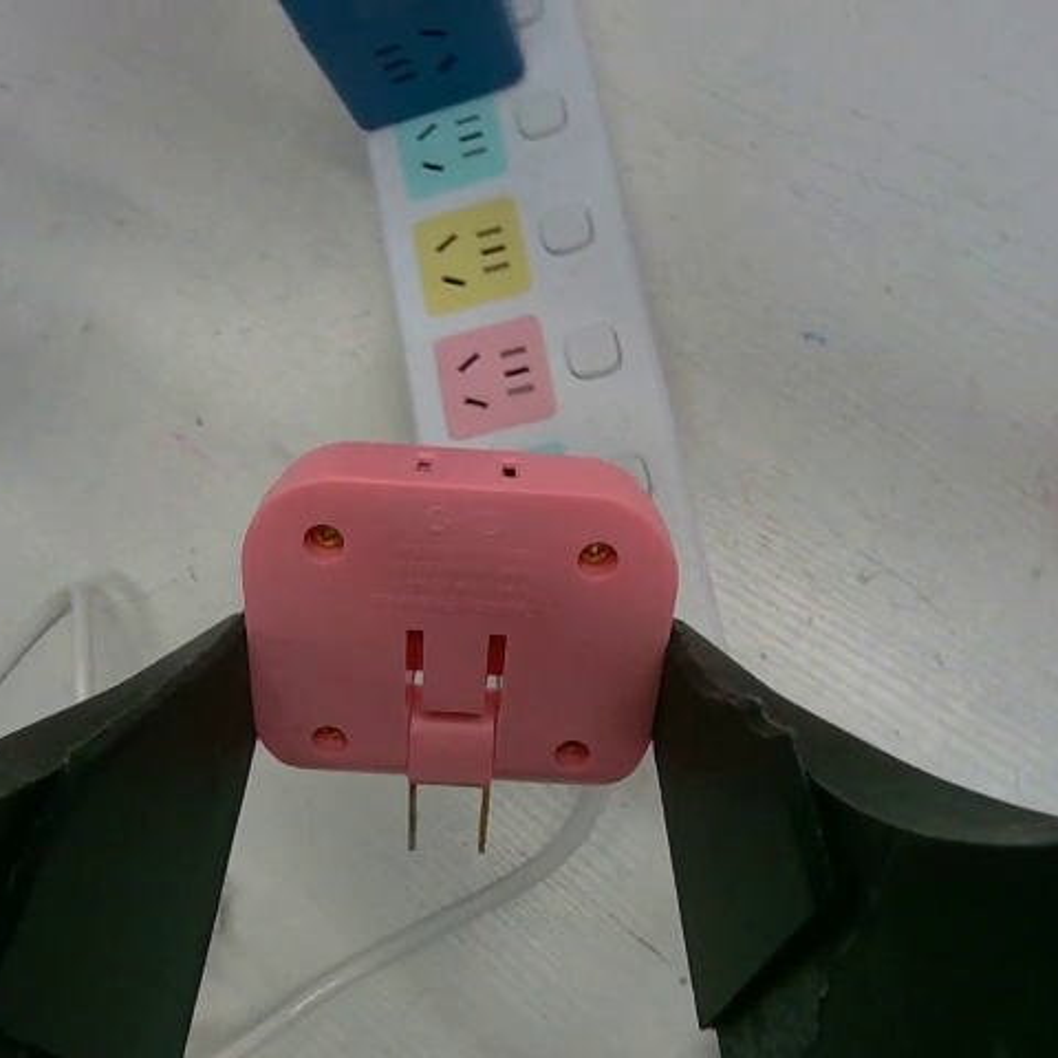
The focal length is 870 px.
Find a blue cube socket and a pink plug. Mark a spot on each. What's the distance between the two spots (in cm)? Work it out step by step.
Blue cube socket: at (402, 60), depth ≈ 26.1 cm
Pink plug: at (461, 611), depth ≈ 13.0 cm
Gap in the image plane ≈ 15.9 cm
Depth gap = 26.1 - 13.0 = 13.1 cm
Total distance = sqrt(gap in the image plane^2 + depth gap^2) = sqrt(15.9^2 + 13.1^2) = 20.6 cm
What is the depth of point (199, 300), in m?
0.330
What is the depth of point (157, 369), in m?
0.329
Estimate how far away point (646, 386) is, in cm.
25.5
